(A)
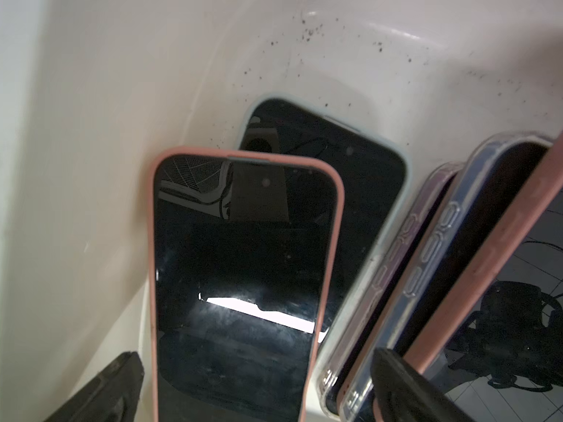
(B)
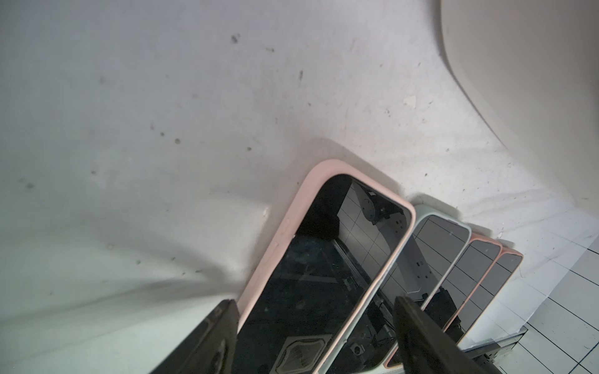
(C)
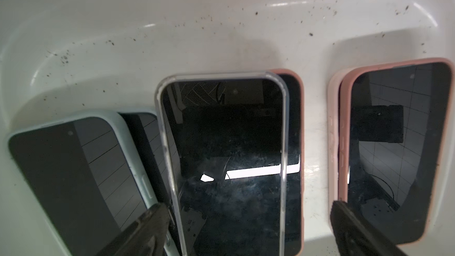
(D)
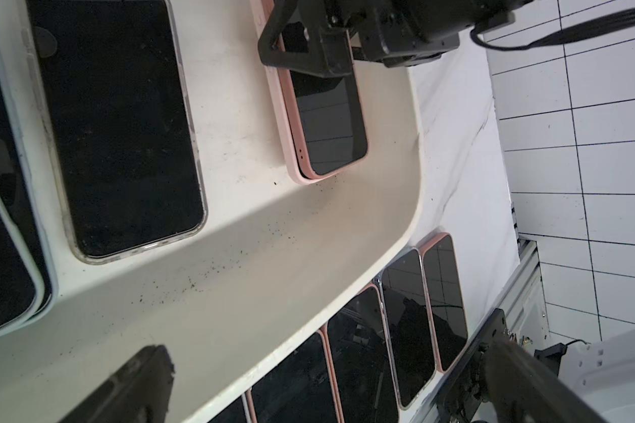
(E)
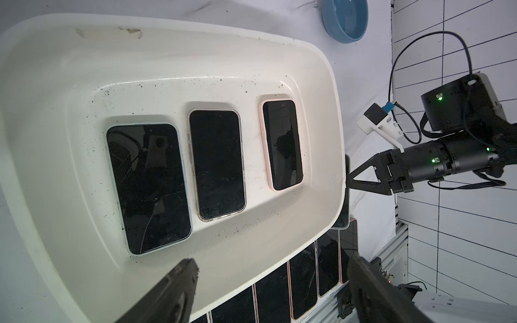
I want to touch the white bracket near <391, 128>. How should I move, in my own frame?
right: 204mm, up: 0mm and forward: 221mm
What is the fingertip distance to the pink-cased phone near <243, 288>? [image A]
about 27mm
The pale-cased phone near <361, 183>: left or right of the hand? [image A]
right
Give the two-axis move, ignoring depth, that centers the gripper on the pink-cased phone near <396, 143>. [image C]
right: 113mm and up: 9mm
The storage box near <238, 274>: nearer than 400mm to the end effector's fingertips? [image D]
yes
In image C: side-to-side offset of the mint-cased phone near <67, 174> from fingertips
left: 117mm
